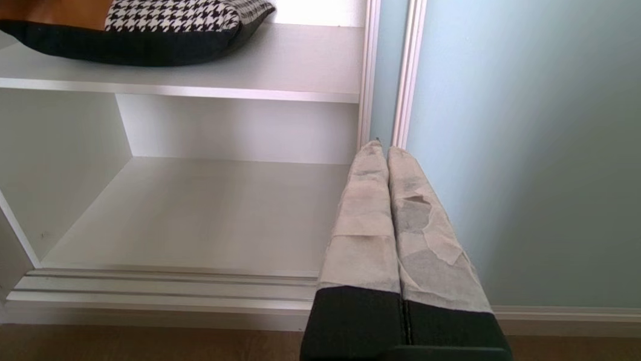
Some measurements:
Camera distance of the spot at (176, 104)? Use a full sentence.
Measured from the camera, the spot at (176, 104) is 1.148 meters away.
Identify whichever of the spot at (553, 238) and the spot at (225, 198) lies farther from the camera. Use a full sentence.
As for the spot at (553, 238) and the spot at (225, 198), the farther away is the spot at (225, 198).
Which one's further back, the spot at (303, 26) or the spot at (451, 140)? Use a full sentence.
Ranking the spot at (303, 26) and the spot at (451, 140) by depth, the farther comes out as the spot at (303, 26).
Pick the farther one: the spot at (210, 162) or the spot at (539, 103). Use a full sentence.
Between the spot at (210, 162) and the spot at (539, 103), the one lying at greater depth is the spot at (210, 162).
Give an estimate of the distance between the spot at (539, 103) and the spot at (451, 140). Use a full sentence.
The straight-line distance between the spot at (539, 103) and the spot at (451, 140) is 0.133 meters.
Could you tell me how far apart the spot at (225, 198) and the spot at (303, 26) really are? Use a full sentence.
In the real scene, the spot at (225, 198) and the spot at (303, 26) are separated by 0.495 meters, point to point.
